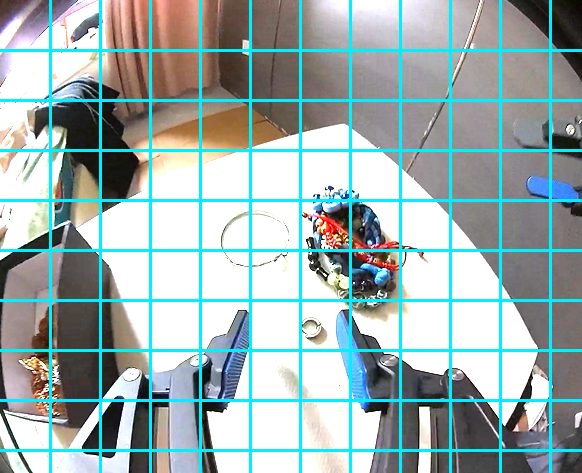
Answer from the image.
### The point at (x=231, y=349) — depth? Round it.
8 cm

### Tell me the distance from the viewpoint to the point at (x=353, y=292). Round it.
14 cm

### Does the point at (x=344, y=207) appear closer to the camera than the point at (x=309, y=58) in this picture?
yes

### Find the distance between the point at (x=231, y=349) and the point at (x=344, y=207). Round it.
12 cm

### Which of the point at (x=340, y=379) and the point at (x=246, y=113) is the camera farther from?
the point at (x=246, y=113)

